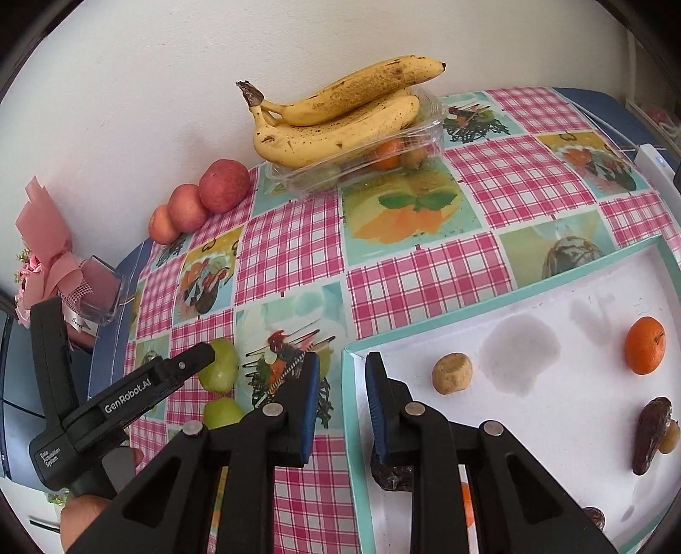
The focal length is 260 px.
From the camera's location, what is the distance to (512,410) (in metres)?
0.125

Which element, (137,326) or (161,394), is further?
(137,326)

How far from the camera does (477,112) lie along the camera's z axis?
240mm

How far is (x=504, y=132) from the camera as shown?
21.3 cm

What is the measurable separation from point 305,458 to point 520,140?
329 millimetres

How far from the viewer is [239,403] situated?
0.208m

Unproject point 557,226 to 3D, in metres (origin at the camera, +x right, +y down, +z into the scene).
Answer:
(0.174, -0.053, 0.149)

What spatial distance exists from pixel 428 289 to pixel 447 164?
138mm

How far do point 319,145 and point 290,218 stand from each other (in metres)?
0.092

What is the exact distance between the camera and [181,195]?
0.320m

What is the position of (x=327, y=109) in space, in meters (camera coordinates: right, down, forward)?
(-0.012, -0.181, 0.212)

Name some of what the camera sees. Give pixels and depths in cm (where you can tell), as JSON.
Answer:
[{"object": "small tan fruit", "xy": [452, 374], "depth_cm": 13.5}, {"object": "mandarin", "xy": [645, 345]}, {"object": "clear plastic box", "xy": [362, 166]}, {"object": "teal-edged white tray", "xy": [426, 322], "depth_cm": 14.8}]

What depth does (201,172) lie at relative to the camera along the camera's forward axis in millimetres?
369

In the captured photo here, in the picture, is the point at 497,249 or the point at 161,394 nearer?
the point at 161,394

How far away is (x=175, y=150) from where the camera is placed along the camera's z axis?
1.058ft

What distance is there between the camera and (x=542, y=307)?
14.0cm

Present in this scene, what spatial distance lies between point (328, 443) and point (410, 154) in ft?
0.843

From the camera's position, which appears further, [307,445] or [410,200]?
[410,200]
